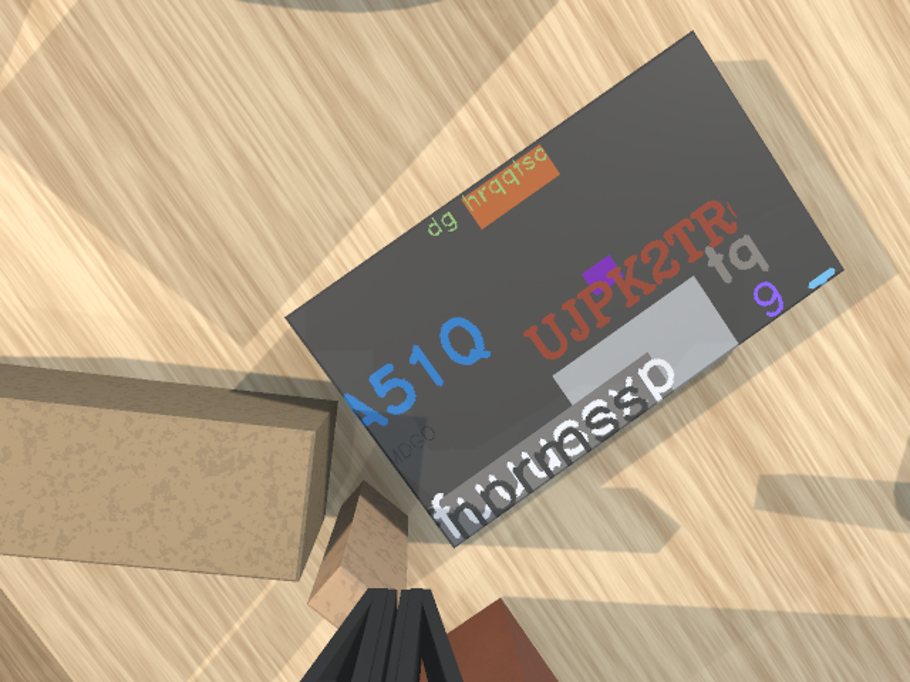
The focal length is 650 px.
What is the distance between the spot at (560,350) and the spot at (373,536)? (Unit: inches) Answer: 2.6
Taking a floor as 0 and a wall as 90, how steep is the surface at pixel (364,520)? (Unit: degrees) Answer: 90
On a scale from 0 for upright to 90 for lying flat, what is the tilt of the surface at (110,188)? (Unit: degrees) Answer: 90
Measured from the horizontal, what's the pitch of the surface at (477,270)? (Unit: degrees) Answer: 0
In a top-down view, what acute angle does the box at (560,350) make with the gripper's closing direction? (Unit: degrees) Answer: 36
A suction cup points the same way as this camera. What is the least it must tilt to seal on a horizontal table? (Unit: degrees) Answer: 5
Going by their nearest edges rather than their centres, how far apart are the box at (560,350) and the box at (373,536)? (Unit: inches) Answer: 0.4
